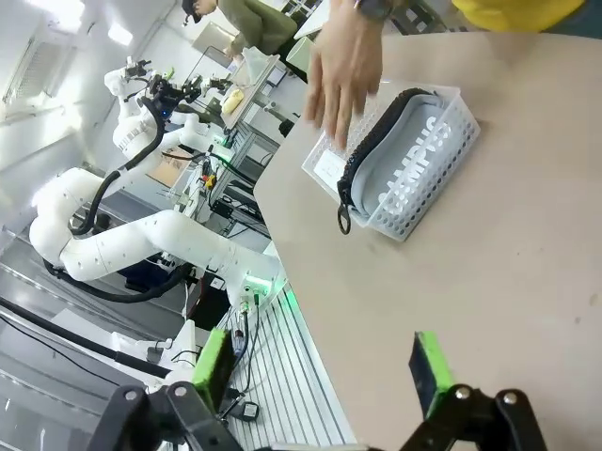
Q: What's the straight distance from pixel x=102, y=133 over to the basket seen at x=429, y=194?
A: 18 feet
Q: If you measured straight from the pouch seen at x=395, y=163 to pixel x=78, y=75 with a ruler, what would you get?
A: 15 feet
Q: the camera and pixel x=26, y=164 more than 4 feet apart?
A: yes
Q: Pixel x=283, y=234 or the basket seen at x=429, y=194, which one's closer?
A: the basket seen at x=429, y=194
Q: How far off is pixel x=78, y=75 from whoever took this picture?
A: 11 feet
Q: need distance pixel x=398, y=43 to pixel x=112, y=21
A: 14 feet
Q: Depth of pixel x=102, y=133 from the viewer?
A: 15 feet
